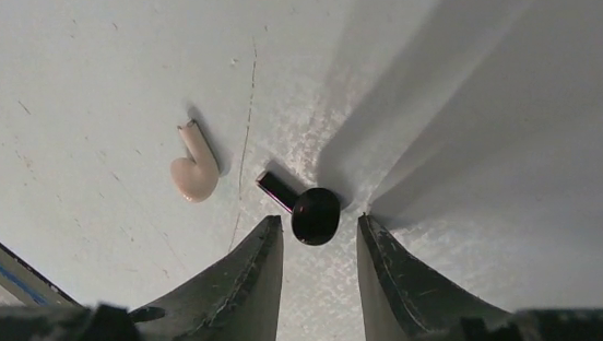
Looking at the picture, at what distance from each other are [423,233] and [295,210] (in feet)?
0.130

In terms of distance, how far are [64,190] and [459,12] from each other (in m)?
0.239

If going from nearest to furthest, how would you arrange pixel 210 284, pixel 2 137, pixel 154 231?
pixel 210 284, pixel 154 231, pixel 2 137

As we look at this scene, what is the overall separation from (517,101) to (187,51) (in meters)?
0.095

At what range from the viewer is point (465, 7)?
0.093 meters

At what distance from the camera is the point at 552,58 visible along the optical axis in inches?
3.54

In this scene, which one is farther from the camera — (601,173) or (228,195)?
(228,195)

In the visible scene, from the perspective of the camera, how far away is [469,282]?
0.466 feet

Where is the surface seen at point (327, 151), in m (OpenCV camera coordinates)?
(0.008, -0.006, 0.139)

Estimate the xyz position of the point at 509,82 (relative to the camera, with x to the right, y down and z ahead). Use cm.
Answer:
(4.4, -1.9, 9.7)

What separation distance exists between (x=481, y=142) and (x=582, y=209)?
0.028 meters

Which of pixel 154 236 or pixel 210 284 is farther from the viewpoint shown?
pixel 154 236

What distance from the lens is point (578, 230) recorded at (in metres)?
0.111

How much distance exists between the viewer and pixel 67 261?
34.9 centimetres

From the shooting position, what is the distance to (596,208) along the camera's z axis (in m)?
0.105

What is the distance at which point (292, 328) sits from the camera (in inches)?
8.85

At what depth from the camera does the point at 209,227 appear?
20.5 centimetres

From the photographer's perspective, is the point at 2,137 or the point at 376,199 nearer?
the point at 376,199

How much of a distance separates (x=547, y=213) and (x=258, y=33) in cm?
8.7

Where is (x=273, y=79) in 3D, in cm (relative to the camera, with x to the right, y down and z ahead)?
(-0.8, -2.5, 13.2)

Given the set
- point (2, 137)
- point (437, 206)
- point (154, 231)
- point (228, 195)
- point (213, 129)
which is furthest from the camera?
point (2, 137)

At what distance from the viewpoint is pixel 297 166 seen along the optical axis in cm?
15.0

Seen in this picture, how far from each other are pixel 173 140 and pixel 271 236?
74 mm
